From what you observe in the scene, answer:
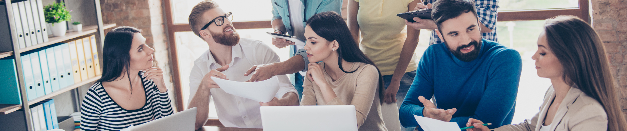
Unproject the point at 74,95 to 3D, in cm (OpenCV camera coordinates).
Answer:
(-189, 24, 309)

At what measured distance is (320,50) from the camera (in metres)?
1.81

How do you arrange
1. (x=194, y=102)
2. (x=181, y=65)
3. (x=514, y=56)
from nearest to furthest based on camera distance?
1. (x=514, y=56)
2. (x=194, y=102)
3. (x=181, y=65)

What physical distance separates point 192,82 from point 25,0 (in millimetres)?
1159

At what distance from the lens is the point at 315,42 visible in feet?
5.97

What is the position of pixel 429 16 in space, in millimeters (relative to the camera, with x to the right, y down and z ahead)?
(508, -214, 1707)

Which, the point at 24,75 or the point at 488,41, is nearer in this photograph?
the point at 488,41

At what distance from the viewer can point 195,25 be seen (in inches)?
83.7

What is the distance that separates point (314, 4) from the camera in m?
2.16

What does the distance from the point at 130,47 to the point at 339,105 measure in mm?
1104

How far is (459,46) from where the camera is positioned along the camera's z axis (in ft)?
5.12

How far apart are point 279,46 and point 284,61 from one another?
173 mm

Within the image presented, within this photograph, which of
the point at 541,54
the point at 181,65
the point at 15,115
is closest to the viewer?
the point at 541,54

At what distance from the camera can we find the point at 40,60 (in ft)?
7.84

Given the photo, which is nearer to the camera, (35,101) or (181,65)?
(35,101)

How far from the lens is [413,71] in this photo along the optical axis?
7.21 feet

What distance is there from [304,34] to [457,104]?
0.75 meters

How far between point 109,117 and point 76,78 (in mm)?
1106

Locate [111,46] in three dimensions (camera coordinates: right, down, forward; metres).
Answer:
(-0.92, -0.09, 1.79)

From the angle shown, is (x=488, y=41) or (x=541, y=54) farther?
(x=488, y=41)

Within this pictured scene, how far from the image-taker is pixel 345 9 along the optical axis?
9.57 ft

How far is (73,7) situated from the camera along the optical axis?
3.06 m

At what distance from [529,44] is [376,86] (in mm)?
1845
